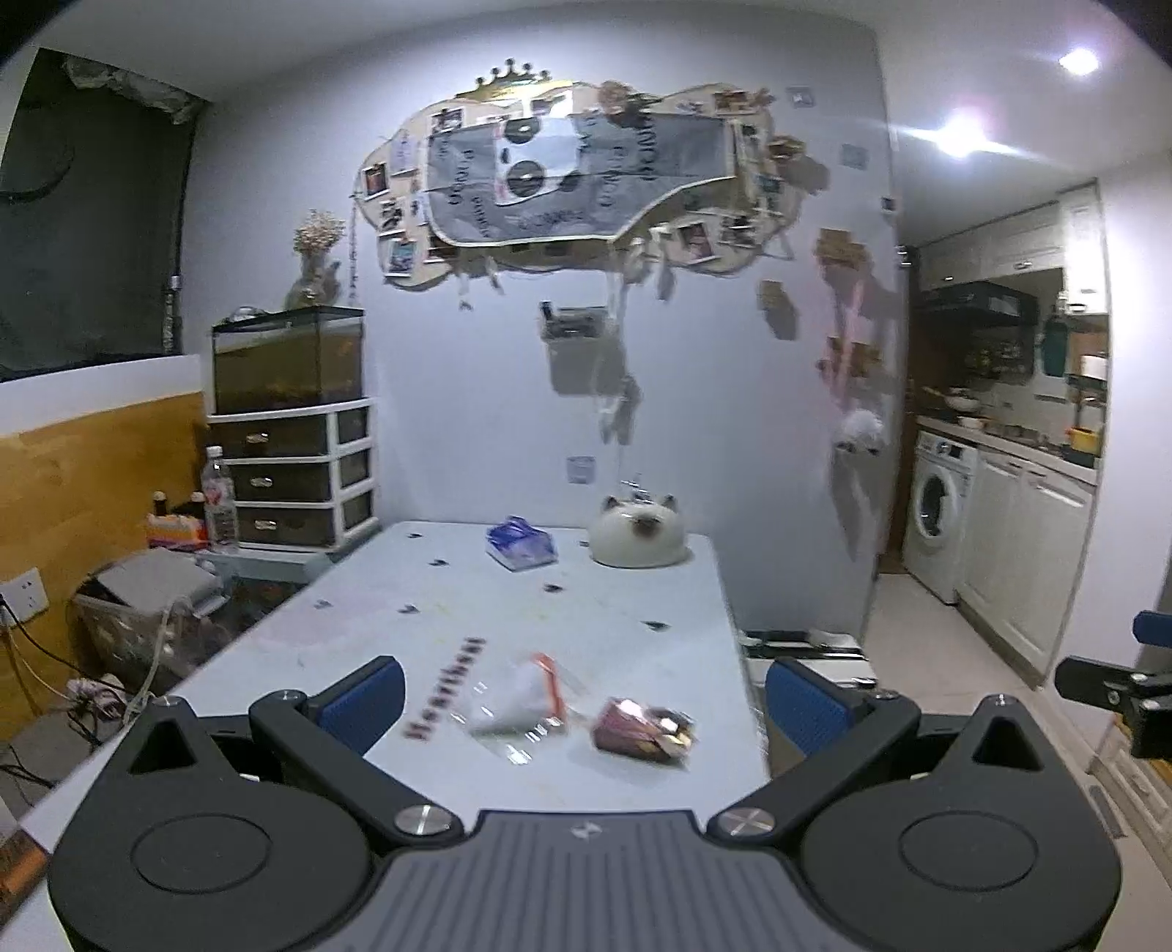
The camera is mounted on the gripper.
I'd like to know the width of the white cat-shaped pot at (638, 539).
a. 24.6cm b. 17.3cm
b. 17.3cm
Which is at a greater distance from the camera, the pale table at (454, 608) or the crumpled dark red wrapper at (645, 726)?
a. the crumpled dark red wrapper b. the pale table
b. the pale table
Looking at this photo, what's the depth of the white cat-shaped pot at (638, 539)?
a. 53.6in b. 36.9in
b. 36.9in
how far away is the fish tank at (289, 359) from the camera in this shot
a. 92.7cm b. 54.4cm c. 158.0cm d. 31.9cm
a. 92.7cm
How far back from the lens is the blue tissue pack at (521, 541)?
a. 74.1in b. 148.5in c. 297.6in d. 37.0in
d. 37.0in
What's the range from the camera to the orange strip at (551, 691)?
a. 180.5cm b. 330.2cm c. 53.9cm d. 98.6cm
c. 53.9cm
